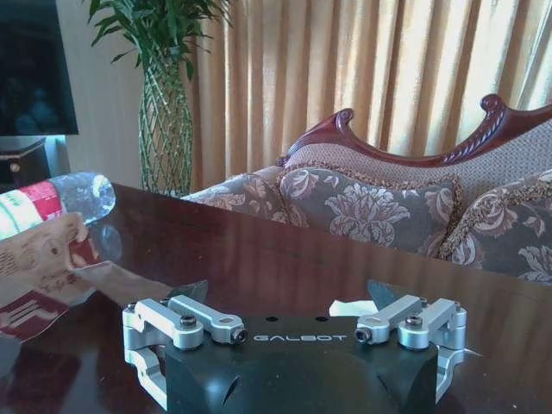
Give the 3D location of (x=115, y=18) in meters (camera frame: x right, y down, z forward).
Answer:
(-0.794, -0.958, 1.687)

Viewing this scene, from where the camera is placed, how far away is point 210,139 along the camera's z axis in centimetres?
260.0

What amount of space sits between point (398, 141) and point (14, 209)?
1.918 metres

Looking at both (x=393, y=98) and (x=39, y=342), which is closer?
(x=39, y=342)

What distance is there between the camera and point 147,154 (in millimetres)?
1943

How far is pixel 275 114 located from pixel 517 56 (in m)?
1.349

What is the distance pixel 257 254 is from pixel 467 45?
1.853 meters

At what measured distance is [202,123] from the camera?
8.500 ft

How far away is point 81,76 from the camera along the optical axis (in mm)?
2263

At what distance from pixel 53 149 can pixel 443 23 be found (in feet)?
8.037

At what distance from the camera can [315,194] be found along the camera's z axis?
136.8 centimetres

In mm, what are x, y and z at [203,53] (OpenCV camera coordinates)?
(-490, -1111, 2400)

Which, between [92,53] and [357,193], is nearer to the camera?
[357,193]

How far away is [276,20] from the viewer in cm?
211.1

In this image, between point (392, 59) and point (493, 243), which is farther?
point (392, 59)

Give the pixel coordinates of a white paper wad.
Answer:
(353, 307)

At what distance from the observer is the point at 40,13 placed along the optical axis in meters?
1.792

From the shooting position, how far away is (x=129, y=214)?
476mm
